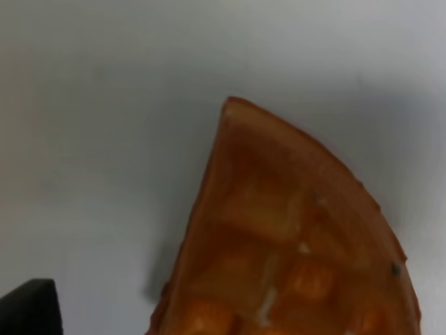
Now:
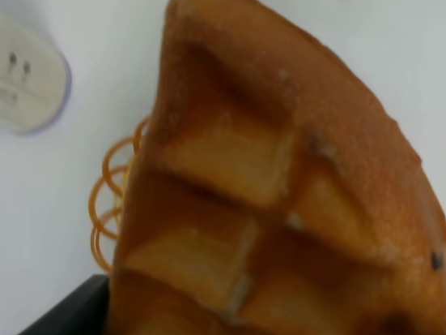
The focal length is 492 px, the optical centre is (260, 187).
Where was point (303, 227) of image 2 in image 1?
moved
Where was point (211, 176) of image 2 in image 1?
moved
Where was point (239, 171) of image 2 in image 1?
moved
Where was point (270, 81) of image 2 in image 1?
moved
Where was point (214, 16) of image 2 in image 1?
moved
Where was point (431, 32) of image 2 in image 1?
out of view
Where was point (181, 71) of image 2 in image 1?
moved
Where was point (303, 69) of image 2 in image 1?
moved
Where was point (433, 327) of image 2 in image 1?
moved
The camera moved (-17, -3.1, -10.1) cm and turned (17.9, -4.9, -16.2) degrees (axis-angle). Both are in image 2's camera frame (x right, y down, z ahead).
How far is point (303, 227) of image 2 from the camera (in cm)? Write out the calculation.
In image 1: it moved, so can't triangulate
Depth by eye ~ 8.3 cm
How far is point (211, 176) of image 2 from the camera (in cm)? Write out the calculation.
In image 1: it moved, so can't triangulate
Depth by eye ~ 8.5 cm
